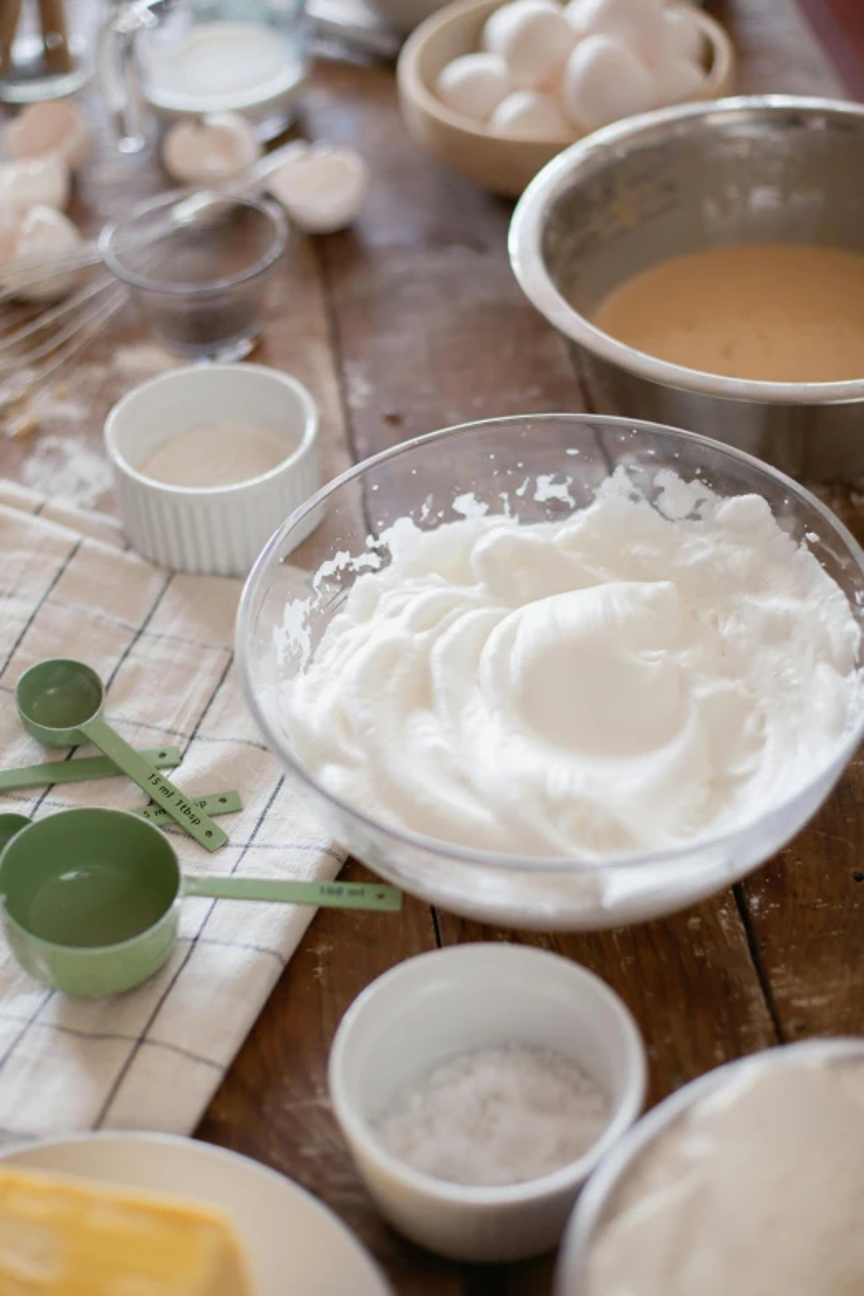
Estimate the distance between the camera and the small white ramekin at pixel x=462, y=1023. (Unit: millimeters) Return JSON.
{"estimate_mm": 588}

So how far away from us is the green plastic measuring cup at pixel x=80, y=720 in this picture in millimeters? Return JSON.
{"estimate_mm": 701}

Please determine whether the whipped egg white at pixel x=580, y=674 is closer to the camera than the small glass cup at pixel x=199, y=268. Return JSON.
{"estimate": true}

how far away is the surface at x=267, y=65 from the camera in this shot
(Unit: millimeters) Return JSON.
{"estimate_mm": 986}

